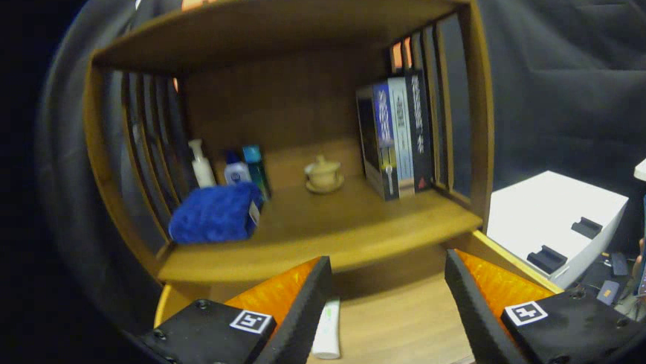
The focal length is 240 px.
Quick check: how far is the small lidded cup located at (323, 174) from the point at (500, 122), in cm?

115

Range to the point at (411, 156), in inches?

17

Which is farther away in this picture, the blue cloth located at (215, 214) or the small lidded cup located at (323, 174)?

small lidded cup

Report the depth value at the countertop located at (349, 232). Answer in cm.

39

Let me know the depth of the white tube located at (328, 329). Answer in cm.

31

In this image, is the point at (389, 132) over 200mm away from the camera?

Yep.

